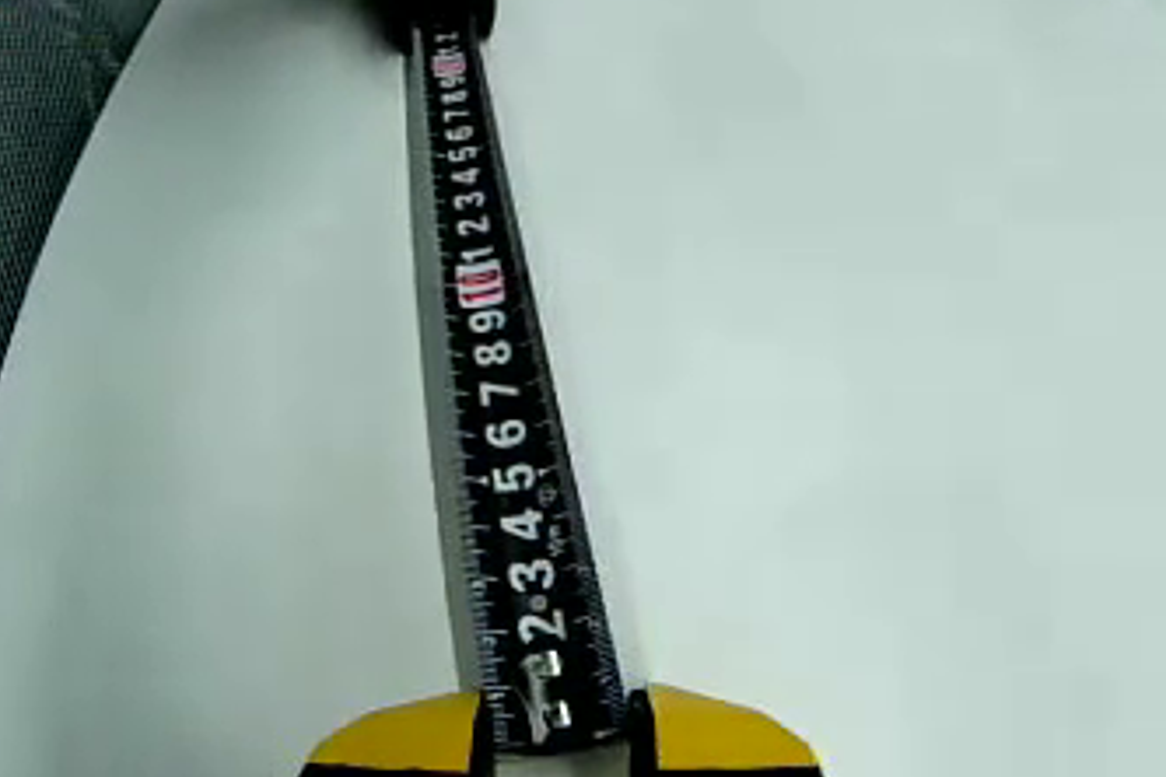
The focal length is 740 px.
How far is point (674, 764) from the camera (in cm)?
8.2
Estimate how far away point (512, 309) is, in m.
0.171
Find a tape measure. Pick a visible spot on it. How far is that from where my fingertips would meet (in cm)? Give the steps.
Where the fingertips would meet: pixel (585, 664), depth ≈ 12.5 cm
Tape measure: pixel (512, 526), depth ≈ 13.7 cm
Ahead = object depth − fingertip depth = 13.7 − 12.5 = 1.2 cm
Right of the fingertips ≈ -1.4 cm
Down from the fingertips ≈ -2.4 cm
Straight-line distance = √(ahead² + right² + down²) = √(1.2² + (-1.4)² + (-2.4)²) = 3.0 cm
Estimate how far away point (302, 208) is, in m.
0.205
